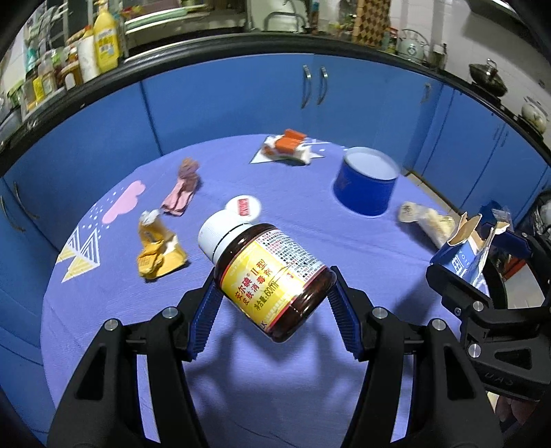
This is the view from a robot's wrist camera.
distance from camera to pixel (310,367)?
From the viewpoint of this photo, pixel (310,367) is 135 millimetres away.

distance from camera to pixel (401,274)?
From the viewpoint of this photo, pixel (401,274) is 187 millimetres away.

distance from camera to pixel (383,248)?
From the viewpoint of this photo, pixel (383,248) is 208 millimetres away.

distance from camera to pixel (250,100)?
From the viewpoint of this photo, pixel (250,100) is 389 millimetres away.

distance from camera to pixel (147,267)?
From the viewpoint of this photo, pixel (147,267) is 169 millimetres away.

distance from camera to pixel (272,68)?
From the viewpoint of this photo, pixel (272,68) is 354 millimetres away.

